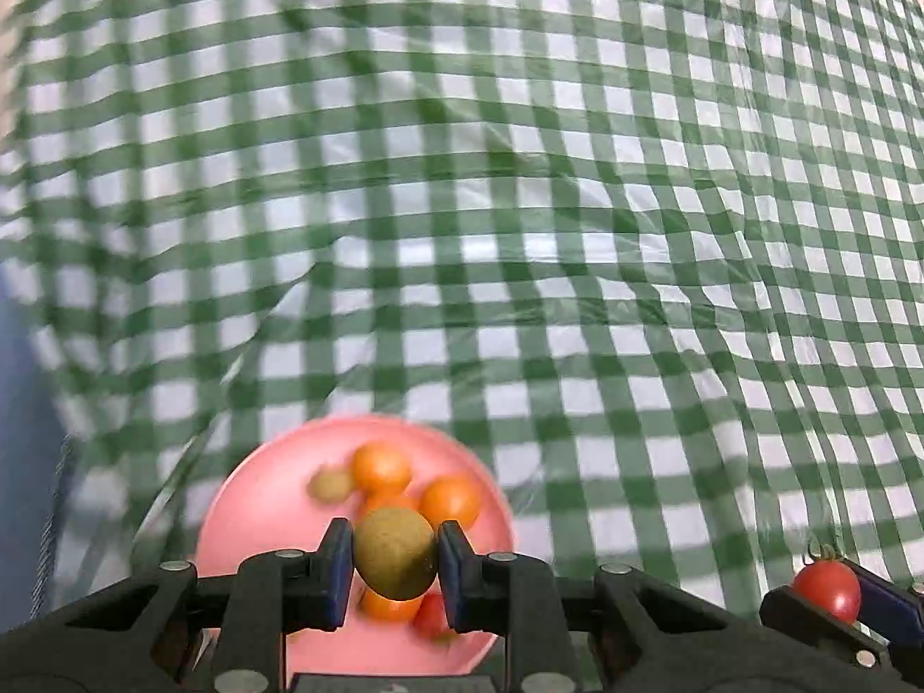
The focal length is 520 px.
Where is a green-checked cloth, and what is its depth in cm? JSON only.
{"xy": [631, 216], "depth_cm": 46.6}
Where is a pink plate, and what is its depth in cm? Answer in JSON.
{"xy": [261, 507], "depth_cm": 33.7}
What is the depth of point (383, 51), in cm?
42.5
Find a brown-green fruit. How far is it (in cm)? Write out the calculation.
Pixel: (394, 539)
Opposite edges: (395, 507), (395, 599)
Span in pixels = 599 − 507 = 92 px
Actual span ≈ 2.4 cm
Distance from the camera = focal length × actual span / span in pixels = 520 × 2.4 / 92 = 13.6 cm
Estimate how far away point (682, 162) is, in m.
0.468
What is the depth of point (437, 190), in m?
0.479
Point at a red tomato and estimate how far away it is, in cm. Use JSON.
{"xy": [826, 584], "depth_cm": 11.9}
